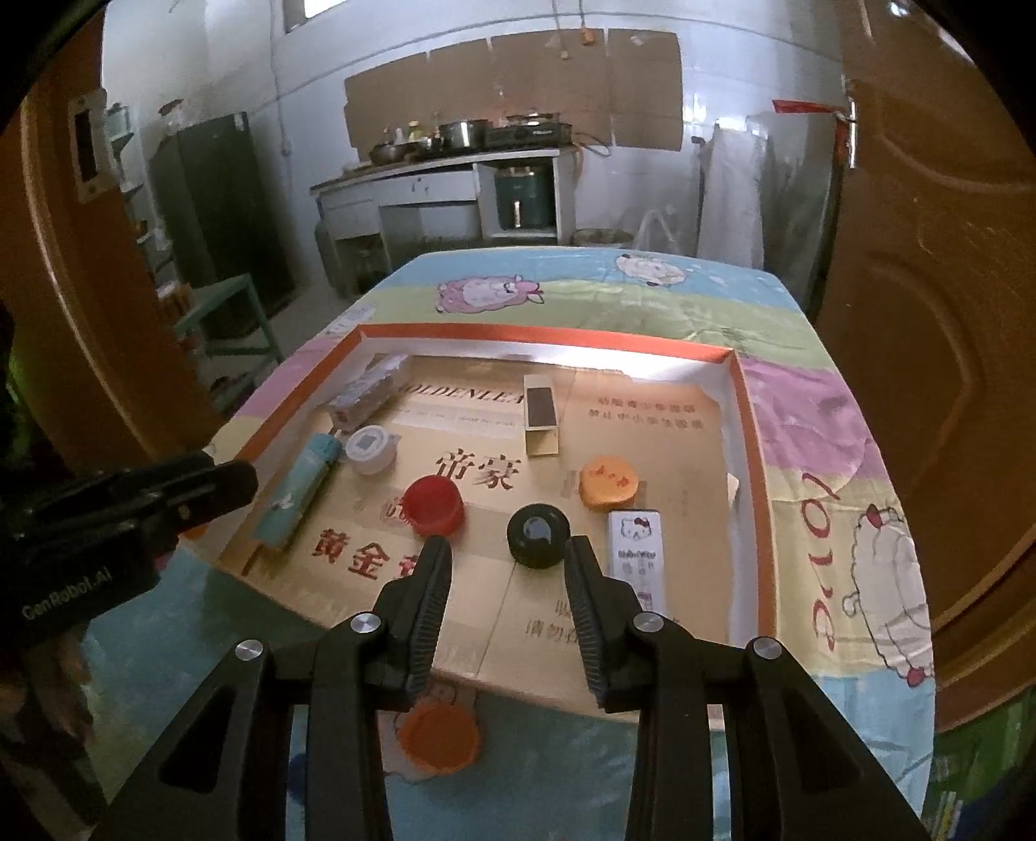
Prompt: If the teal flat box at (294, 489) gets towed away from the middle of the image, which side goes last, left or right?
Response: Right.

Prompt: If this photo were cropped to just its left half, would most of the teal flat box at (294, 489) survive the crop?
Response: Yes.

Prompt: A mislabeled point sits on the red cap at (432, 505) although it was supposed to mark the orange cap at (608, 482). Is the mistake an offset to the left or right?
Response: Left.

